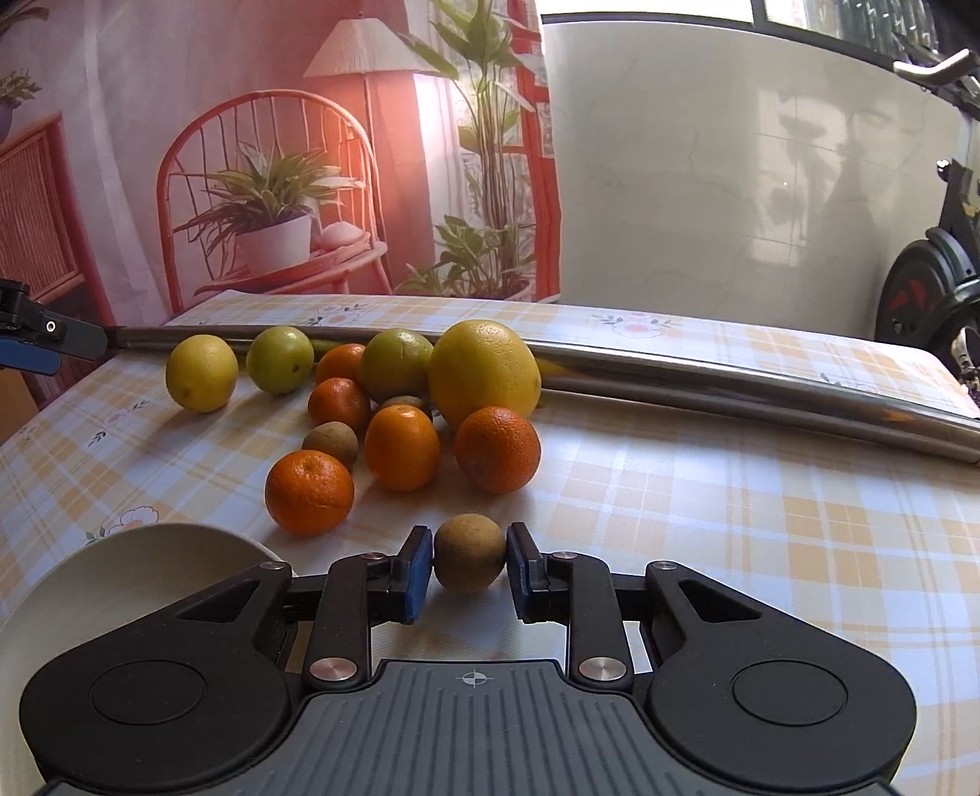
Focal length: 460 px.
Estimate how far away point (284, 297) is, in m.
0.512
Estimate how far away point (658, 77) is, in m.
0.853
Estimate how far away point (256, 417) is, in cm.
28.3
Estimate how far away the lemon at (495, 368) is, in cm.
22.8
